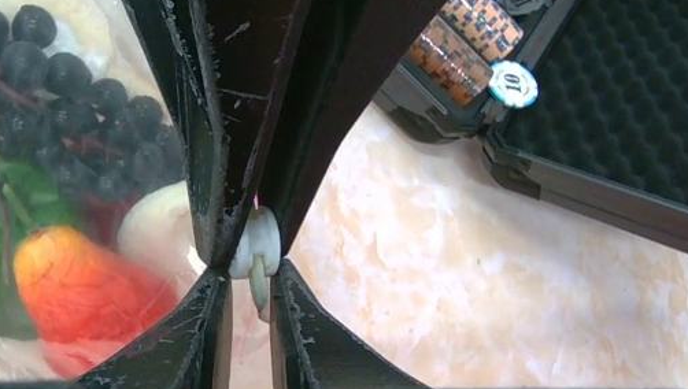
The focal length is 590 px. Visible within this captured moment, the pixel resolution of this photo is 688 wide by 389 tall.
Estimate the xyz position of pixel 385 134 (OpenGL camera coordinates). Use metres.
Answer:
(0.030, 0.046, -0.464)

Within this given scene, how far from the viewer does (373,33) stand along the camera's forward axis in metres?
0.09

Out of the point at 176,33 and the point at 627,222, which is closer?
the point at 176,33

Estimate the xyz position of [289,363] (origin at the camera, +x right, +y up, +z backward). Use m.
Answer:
(-0.008, -0.025, -0.087)

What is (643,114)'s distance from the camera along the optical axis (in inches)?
18.29

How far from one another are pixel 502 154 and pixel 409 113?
0.235ft

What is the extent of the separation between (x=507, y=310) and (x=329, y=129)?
0.41m

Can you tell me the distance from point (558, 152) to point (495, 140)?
0.162ft

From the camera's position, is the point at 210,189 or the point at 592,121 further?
the point at 592,121

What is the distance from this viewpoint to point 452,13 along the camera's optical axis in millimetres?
448

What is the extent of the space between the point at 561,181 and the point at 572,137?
5.2cm

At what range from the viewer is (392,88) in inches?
17.19

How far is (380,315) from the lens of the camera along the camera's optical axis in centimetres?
42.3

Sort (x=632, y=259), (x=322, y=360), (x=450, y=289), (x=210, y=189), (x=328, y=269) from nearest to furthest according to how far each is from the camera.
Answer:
(x=322, y=360)
(x=210, y=189)
(x=328, y=269)
(x=450, y=289)
(x=632, y=259)

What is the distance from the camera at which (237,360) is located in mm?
367

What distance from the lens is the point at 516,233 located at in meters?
0.50

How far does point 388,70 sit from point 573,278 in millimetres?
469

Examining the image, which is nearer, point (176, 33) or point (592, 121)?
point (176, 33)

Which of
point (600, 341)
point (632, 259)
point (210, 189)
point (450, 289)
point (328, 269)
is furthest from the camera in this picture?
point (632, 259)

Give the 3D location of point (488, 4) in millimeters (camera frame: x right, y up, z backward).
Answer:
(104, 139, -449)

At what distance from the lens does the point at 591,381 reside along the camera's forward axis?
19.76 inches

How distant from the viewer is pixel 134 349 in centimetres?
8.7

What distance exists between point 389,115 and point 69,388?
0.43m
